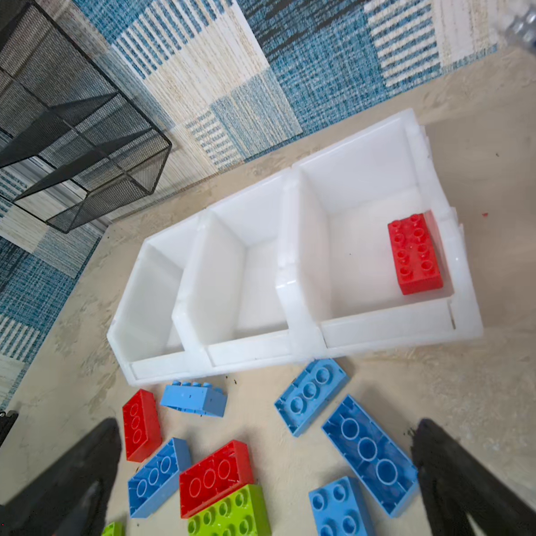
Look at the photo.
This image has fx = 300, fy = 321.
Sideways move to line up with the light blue lego at <199, 399>, please. [centimeters] No need to be exact. Format: JSON Use signs: + is right. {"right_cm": -6}
How far past the fingertips, in the pointing direction, is the light blue lego at <199, 399> in centimeters? No need to be exact. Format: JSON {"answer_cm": 15}
Looking at the image, is the blue brick at <152, 486> situated on the gripper's left or right? Format: JSON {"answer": "left"}
